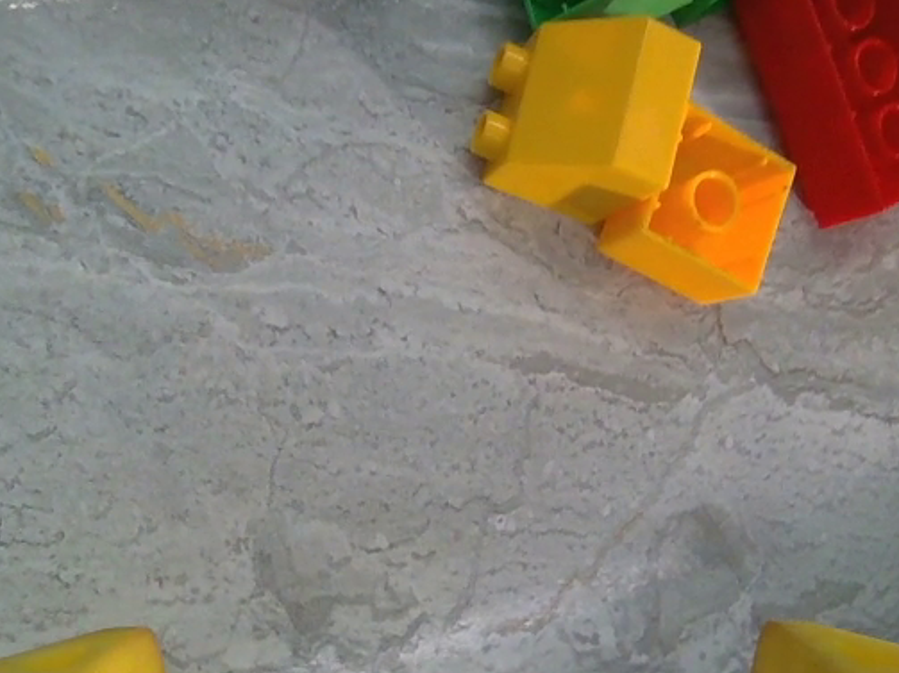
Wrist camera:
Question: Is it untrue that the red lego seen at (835, 38) is not right of the orange lego seen at (699, 238)?
Answer: yes

Question: If the gripper moves left in the camera's view, relative to the orange lego seen at (699, 238) is it heading away from it or toward it?
Answer: away from it

Question: If the red lego seen at (835, 38) were nudged slightly to the left in the image, would the gap between it and the yellow lego seen at (581, 140) in the photo shrink?
Answer: yes

Question: Viewing this photo on a small screen that starts at the top and scrolls down, which of the red lego seen at (835, 38) or the yellow lego seen at (581, 140) comes into view first?
Answer: the red lego

